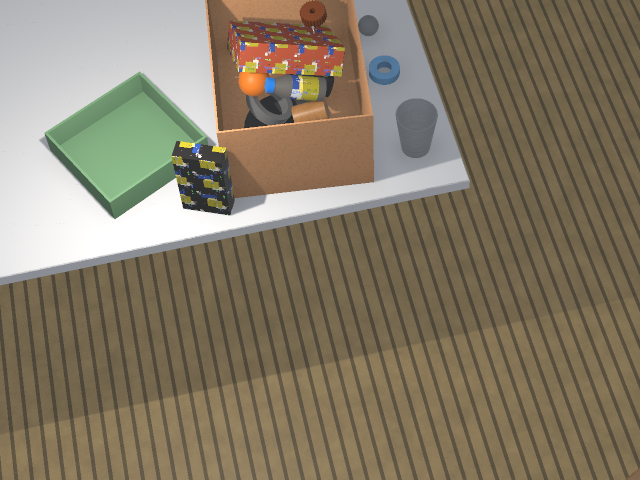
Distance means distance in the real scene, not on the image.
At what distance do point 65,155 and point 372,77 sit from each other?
67.1 centimetres

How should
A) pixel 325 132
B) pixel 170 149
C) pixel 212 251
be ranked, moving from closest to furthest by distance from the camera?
pixel 325 132 < pixel 170 149 < pixel 212 251

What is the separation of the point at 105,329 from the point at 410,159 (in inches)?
38.92

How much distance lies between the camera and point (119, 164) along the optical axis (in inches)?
108.66

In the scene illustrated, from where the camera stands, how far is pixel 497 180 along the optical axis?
349.2cm

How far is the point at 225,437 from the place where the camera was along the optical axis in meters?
3.124

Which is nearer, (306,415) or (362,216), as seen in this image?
(306,415)

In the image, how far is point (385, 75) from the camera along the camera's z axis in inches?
111.80

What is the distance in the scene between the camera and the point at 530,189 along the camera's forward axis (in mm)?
3472

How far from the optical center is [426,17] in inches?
150.05

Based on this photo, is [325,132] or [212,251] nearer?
[325,132]

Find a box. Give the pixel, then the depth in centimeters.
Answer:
[284, 48], 263.5 centimeters

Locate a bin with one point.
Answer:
(123,143)

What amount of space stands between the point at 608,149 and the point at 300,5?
110.4 cm

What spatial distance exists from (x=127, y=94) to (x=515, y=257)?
110.6cm

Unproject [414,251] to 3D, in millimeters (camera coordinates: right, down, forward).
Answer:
(241, 29, 3383)

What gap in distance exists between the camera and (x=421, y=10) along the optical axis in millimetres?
3827

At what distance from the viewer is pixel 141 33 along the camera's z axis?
2959 millimetres

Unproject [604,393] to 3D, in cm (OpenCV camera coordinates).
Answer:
(67.4, 36.4, 314.6)
